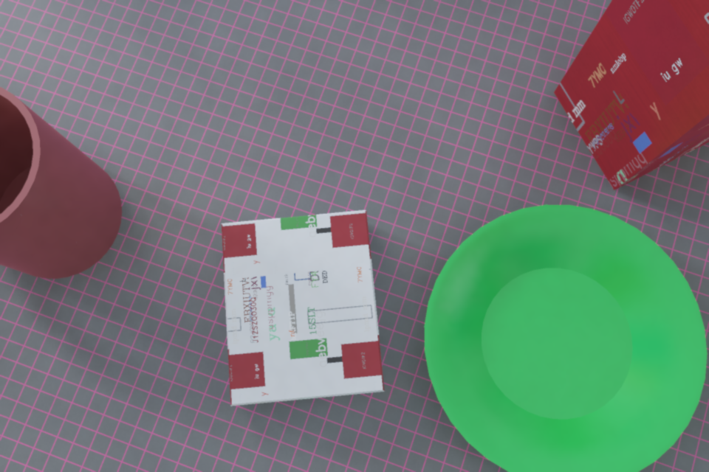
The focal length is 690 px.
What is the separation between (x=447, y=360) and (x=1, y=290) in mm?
246

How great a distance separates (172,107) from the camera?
402 millimetres

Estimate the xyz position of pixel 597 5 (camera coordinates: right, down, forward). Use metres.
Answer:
(0.145, -0.138, 0.412)

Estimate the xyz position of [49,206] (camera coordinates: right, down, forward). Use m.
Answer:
(-0.136, -0.013, 0.308)

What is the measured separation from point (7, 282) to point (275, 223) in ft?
0.512

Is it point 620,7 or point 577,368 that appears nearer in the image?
point 620,7

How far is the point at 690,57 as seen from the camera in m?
0.274

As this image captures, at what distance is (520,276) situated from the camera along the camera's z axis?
0.373m

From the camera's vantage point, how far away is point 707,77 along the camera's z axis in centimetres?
27.0

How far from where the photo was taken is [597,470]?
13.33 inches

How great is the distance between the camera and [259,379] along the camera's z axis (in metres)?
0.339

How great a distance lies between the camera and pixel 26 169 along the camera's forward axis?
0.391m

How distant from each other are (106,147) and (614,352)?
0.995 ft

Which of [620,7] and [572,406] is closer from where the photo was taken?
[620,7]

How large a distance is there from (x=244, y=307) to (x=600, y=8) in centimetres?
27.3

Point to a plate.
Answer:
(565,343)

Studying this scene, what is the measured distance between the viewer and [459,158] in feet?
1.288

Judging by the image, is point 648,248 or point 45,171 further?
point 648,248
